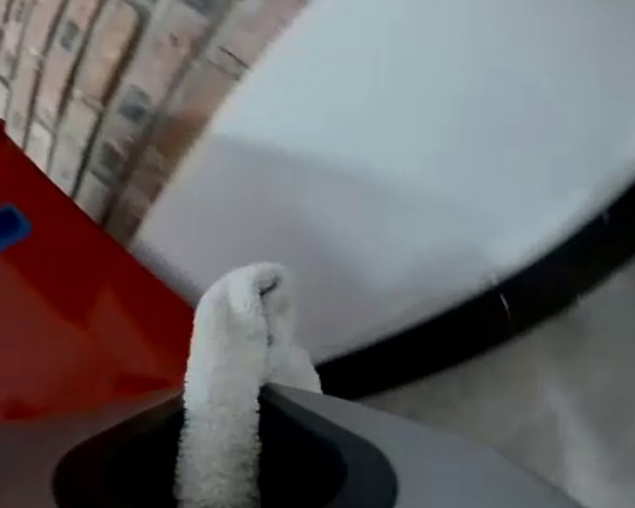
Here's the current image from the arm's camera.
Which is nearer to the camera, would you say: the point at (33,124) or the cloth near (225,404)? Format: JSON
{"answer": "cloth near (225,404)"}
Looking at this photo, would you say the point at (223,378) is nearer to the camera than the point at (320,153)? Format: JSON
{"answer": true}
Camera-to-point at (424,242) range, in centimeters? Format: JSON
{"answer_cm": 21.0}
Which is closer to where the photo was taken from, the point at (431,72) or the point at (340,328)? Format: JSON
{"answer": "point at (431,72)"}
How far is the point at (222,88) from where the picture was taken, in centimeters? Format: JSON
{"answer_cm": 19.4}
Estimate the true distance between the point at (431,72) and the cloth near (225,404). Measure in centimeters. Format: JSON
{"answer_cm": 21.4}
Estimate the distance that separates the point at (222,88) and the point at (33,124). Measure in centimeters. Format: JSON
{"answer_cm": 27.8}
